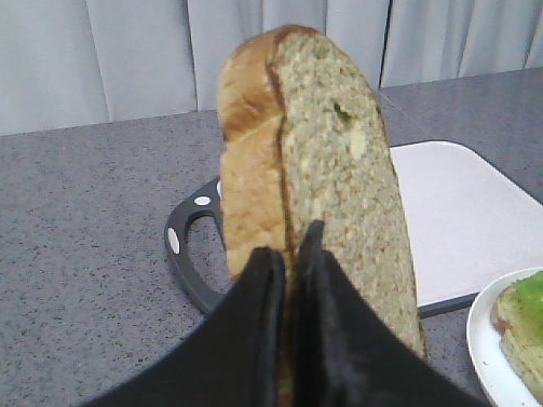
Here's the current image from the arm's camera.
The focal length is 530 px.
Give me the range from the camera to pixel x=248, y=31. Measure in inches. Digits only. 27.2
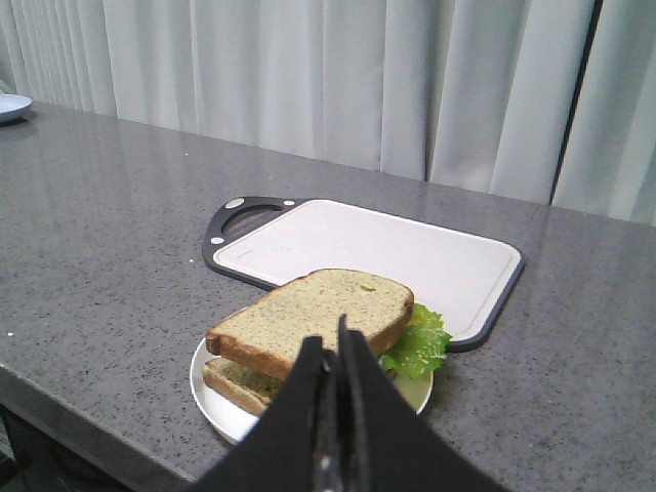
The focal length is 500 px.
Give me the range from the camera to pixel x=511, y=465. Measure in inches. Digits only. 13.1
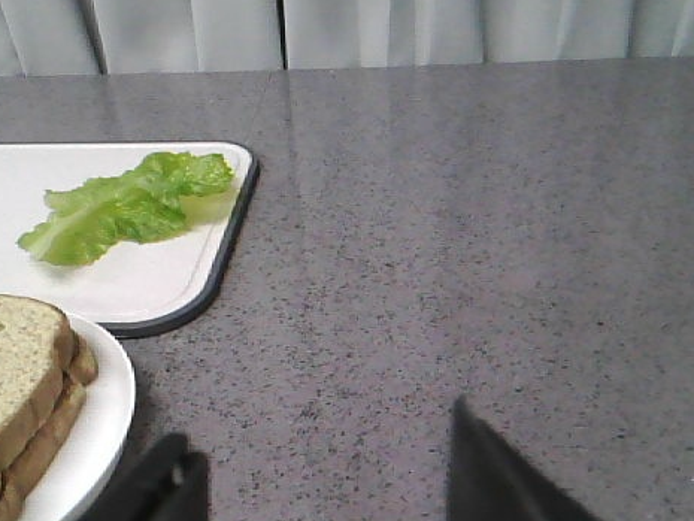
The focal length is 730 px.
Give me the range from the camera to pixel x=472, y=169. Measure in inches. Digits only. 22.2
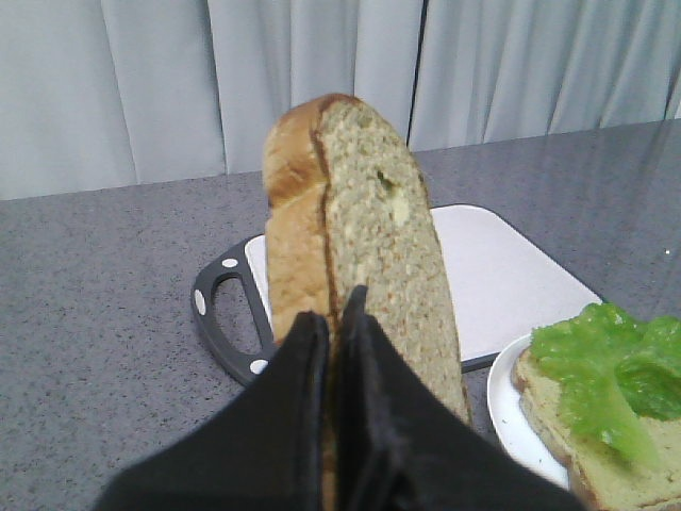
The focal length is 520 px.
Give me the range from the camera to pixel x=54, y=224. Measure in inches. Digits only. 23.3
